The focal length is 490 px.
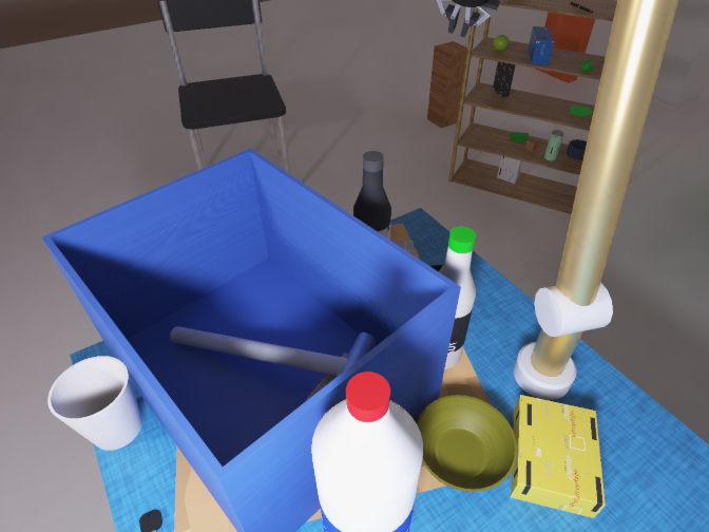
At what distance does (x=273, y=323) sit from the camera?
2.533 ft

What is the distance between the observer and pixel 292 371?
70.7cm

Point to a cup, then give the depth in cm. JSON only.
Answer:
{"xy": [94, 395], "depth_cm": 63.9}

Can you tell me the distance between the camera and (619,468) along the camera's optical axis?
601 mm

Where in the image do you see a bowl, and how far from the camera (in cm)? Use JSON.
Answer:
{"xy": [466, 443], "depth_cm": 62.3}

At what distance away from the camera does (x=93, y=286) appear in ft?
2.189

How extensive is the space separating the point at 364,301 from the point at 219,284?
0.281m

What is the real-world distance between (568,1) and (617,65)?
1.797m

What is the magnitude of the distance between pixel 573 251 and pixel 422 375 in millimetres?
223

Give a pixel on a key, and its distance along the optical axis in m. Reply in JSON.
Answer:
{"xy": [151, 520], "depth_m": 0.563}

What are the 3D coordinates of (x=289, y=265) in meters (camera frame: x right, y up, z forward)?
(-0.110, 0.000, 0.827)

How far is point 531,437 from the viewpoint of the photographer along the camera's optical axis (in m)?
0.589

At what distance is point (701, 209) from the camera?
231.7 centimetres

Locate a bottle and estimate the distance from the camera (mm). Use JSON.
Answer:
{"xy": [367, 460], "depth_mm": 344}

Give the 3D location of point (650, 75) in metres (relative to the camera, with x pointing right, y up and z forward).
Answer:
(0.259, 0.167, 0.423)

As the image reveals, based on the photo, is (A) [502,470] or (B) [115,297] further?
(B) [115,297]

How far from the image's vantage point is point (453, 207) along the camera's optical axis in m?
2.350

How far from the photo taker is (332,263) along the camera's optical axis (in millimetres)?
706

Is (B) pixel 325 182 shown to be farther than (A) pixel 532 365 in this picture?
Yes

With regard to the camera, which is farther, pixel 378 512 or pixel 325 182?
pixel 325 182

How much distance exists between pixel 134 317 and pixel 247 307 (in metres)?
0.167
